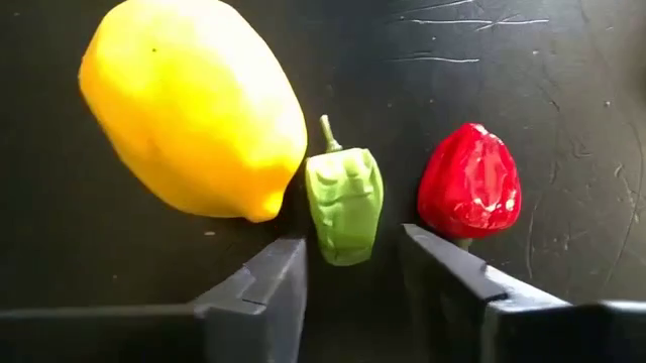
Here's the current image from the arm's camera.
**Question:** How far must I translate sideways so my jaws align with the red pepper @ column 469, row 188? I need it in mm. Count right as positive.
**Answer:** +34

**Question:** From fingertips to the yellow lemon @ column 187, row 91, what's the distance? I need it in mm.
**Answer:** 68

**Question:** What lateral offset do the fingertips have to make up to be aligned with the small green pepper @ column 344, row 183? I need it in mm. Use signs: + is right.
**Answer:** -6

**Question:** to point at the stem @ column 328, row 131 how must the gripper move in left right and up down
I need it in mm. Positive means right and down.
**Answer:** (-11, -31)

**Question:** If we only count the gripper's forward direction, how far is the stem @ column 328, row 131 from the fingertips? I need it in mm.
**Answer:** 24

